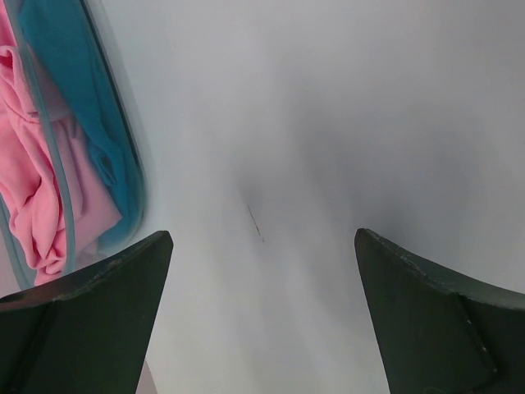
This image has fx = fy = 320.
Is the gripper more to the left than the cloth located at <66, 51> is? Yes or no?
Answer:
no
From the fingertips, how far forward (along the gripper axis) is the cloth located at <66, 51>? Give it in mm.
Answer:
181
